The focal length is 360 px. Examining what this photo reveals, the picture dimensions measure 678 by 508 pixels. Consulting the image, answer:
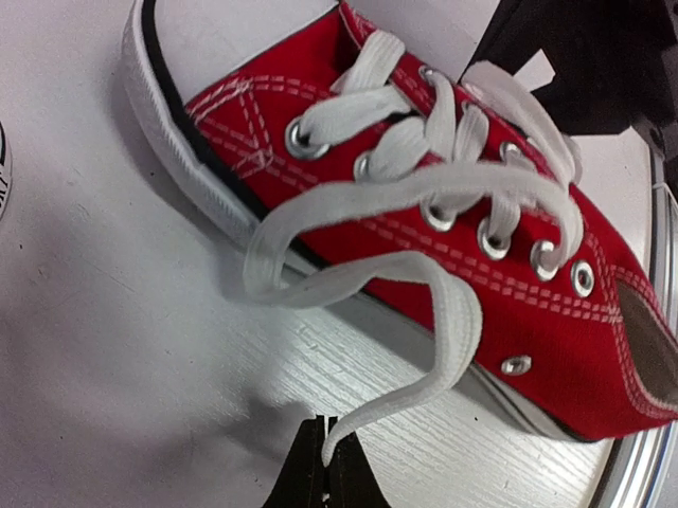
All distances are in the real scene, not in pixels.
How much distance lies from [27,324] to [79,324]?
0.061 ft

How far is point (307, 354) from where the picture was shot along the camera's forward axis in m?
0.108

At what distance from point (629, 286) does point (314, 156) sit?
0.107 metres

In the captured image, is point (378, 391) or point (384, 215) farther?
point (378, 391)

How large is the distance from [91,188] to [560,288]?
0.139 m

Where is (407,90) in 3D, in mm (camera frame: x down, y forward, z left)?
(-41, 87, -20)

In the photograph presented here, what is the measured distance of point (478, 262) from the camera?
7.8cm

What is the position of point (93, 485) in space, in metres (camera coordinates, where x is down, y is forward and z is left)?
(0.070, 0.075, 0.070)

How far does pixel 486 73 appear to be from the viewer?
9.3 centimetres

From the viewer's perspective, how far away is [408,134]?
0.079 metres

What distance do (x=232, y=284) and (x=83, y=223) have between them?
0.051 meters

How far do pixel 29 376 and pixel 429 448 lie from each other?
13.5 cm

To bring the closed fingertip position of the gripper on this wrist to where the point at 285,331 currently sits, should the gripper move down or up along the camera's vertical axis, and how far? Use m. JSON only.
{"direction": "up", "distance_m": 0.026}

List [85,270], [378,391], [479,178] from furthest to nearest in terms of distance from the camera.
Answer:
[378,391], [85,270], [479,178]

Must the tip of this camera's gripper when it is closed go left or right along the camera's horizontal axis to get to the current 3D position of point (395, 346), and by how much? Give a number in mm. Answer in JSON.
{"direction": "right", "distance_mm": 22}

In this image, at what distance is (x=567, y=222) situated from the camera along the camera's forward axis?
73mm

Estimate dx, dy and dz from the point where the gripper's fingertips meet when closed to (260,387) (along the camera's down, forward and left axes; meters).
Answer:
(-0.010, 0.007, 0.021)

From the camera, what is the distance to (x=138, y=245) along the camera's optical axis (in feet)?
0.321

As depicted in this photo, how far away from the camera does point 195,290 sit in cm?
10.1

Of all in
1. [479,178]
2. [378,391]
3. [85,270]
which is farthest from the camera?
[378,391]

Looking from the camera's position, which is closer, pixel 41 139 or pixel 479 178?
pixel 479 178

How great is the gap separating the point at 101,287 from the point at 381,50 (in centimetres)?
10.5

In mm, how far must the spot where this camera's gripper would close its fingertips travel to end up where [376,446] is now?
26

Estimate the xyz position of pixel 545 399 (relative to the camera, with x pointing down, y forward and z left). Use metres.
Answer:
(0.048, 0.094, -0.068)

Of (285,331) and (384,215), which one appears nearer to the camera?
(384,215)

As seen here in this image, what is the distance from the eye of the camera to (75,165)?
0.095 metres

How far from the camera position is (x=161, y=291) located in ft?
0.320
